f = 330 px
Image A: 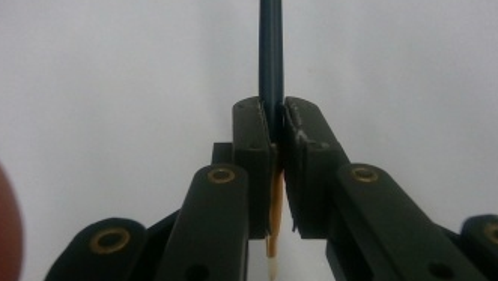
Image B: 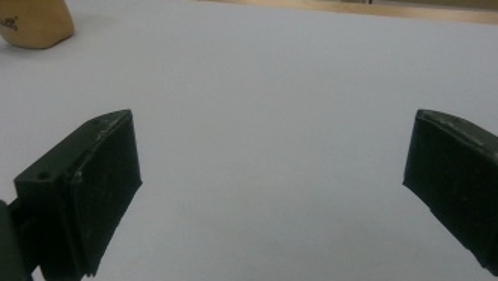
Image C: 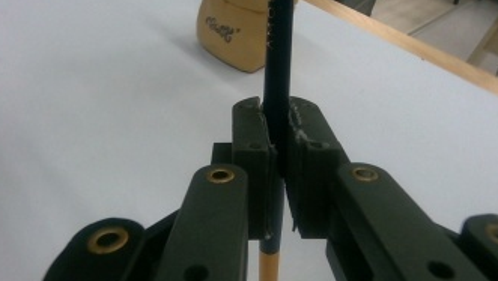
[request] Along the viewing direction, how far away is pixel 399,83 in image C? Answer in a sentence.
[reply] The depth is 32.2 cm.
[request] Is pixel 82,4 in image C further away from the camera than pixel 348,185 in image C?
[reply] yes
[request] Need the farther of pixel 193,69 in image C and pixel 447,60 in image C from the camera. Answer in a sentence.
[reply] Pixel 447,60 in image C is further away.
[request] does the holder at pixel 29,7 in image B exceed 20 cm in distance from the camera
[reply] yes
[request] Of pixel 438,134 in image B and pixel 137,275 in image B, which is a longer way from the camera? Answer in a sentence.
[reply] It's pixel 137,275 in image B.
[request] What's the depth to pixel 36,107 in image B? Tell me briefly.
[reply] Around 28.2 cm.
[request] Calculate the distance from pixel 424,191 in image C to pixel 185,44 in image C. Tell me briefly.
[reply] roughly 23.8 cm
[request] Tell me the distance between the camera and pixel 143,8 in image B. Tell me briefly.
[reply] About 46.9 cm from the camera.
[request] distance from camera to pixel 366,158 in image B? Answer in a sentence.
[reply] Its depth is about 20.6 cm.
